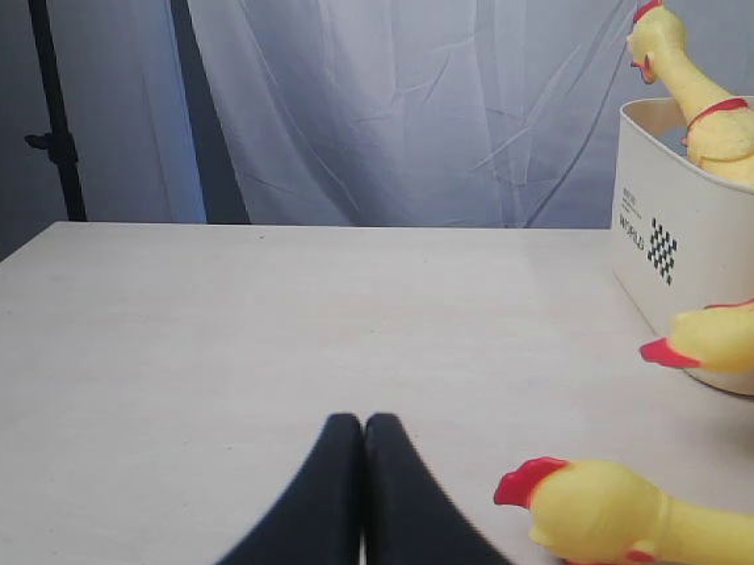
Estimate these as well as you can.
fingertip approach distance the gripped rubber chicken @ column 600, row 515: 5.5 inches.
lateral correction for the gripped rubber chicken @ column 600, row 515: Right.
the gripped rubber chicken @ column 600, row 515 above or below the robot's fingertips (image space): Below.
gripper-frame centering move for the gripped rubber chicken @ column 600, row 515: 4.2 inches to the right and 5.1 inches down.
